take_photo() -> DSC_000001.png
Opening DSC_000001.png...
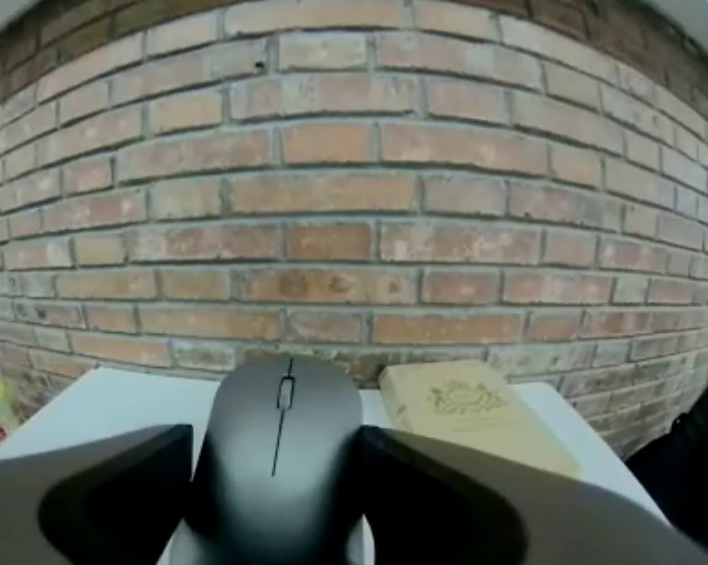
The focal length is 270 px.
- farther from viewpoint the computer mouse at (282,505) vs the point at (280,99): The point at (280,99)
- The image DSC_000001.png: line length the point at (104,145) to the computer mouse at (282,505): 48 centimetres
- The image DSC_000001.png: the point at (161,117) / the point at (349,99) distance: 25 centimetres
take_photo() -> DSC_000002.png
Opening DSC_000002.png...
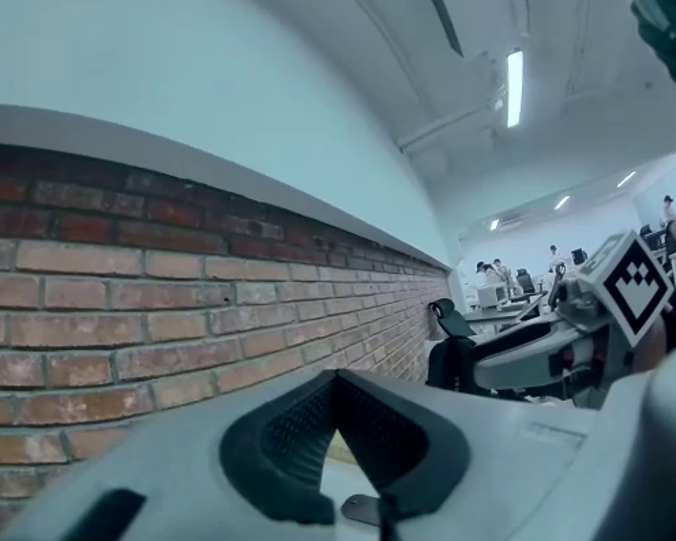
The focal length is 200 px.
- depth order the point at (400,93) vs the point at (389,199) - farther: The point at (400,93)
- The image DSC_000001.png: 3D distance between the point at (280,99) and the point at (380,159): 14 centimetres
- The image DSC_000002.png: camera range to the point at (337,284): 74 centimetres
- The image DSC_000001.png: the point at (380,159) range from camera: 33 centimetres
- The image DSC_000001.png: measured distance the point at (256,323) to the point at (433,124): 35 centimetres
